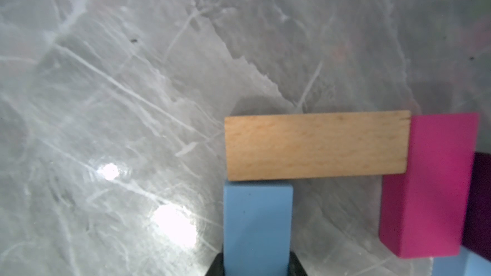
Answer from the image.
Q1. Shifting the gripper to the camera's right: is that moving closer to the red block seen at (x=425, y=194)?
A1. yes

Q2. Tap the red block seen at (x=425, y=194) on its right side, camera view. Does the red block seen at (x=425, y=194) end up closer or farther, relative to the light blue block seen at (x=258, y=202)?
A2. closer

